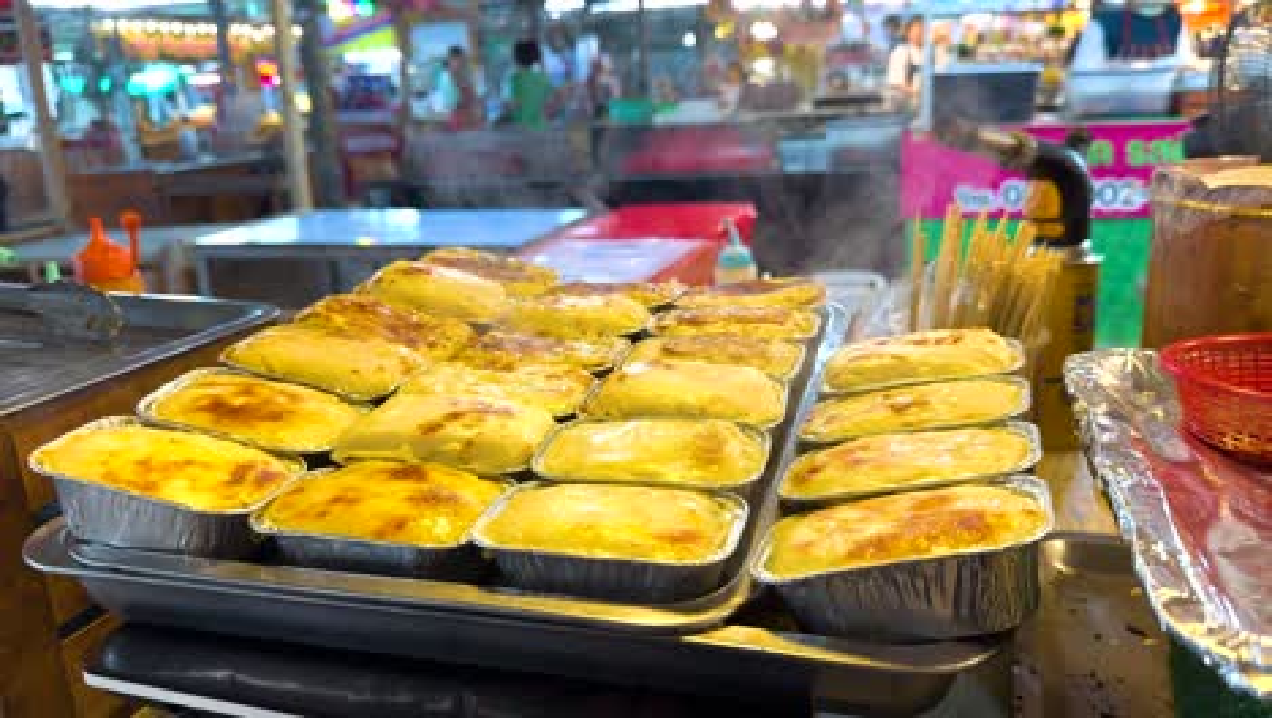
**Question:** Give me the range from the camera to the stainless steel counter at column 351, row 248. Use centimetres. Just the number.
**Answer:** 330

